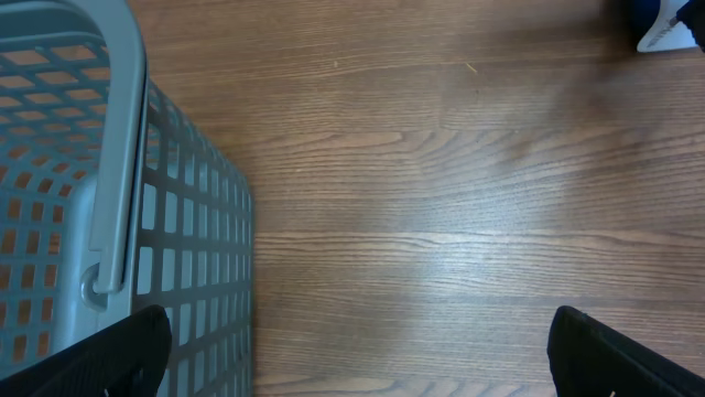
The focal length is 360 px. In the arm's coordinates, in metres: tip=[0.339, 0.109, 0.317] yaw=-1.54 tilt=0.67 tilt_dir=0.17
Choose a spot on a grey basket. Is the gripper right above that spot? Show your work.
Grey basket: at (126, 200)
Where the gripper would land: (383, 285)
Error right in the image ≈ -0.106 m
Error up in the image ≈ 0.044 m
Image right, in the arm's axes = (cos(yaw), sin(yaw)) = (cos(-1.54), sin(-1.54)) = (0.031, -1.000)
Image up, in the arm's axes = (-sin(yaw), cos(yaw)) = (1.000, 0.031)
Move = error right × image right + error up × image up = -0.106 × (0.031, -1.000) + 0.044 × (1.000, 0.031) = (0.041, 0.107) m
Target = tip + move = (0.339, 0.109) + (0.041, 0.107) = (0.380, 0.216) m
Length of the move = √(0.041² + 0.107²) = 0.115 m
Lined up (within 0.02 m)? 0.115 ≥ 0.02, so no
